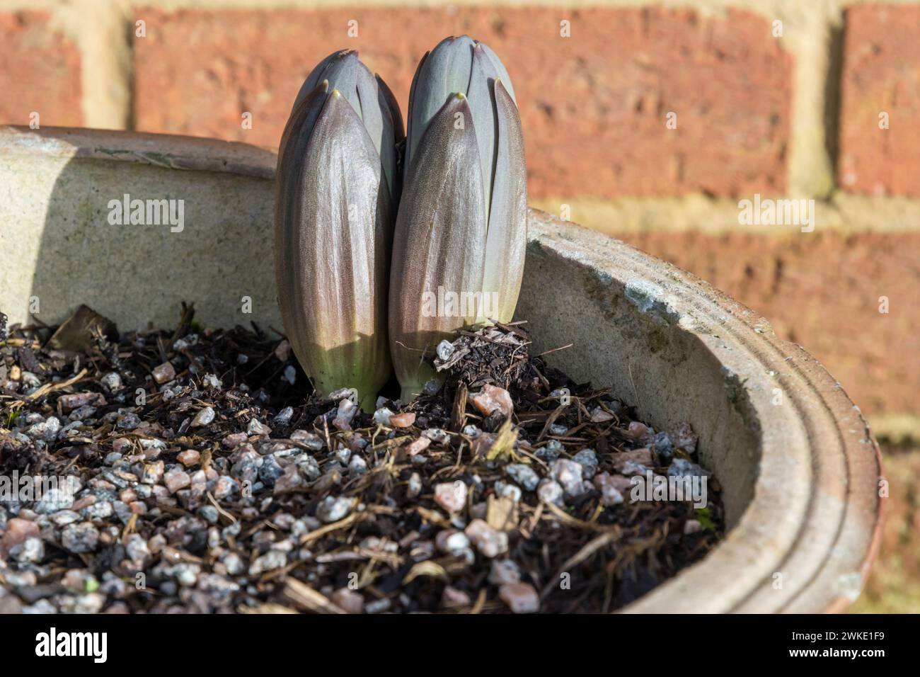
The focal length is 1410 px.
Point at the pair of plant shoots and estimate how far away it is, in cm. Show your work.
Pixel: (398, 216)
Edges: (352, 387), (448, 39)
Size in the image = √((448 − 352)² + (387 − 39)²) = 361 px
Physical size ≈ 8.4 cm
Distance = focal length × physical size / size in the image = 1410 × 8.4 / 361 = 32.8 cm
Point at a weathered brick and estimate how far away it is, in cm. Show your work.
Pixel: (548, 72)
Edges: (134, 54), (788, 109)
Size in the image = √((788 − 134)² + (109 − 54)²) = 656 px
Physical size ≈ 21.5 cm
Distance = focal length × physical size / size in the image = 1410 × 21.5 / 656 = 46.2 cm
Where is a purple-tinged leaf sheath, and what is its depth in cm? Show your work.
Pixel: (333, 247)
Edges: (319, 86), (366, 410)
Size in the image = √((366 − 319)² + (410 − 86)²) = 327 px
Physical size ≈ 7.7 cm
Distance = focal length × physical size / size in the image = 1410 × 7.7 / 327 = 33.2 cm
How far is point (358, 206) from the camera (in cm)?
32.8
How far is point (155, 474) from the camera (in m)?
0.32
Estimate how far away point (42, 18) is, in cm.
45.6
